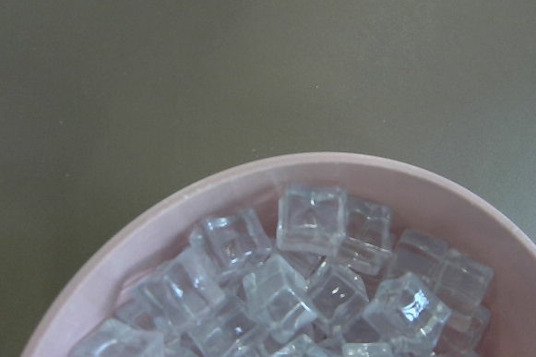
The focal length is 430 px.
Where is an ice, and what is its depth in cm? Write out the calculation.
Pixel: (312, 213)
Edges: (279, 216), (346, 223)
Size in the image = sqrt((346 - 279)^2 + (223 - 216)^2) = 67 px
Real size: about 2.7 cm
Depth = focal length * real size / size in the image = 430 * 2.7 / 67 = 17.3 cm
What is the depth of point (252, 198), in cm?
16.3
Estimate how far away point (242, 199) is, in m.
0.16
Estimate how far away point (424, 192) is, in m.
0.16
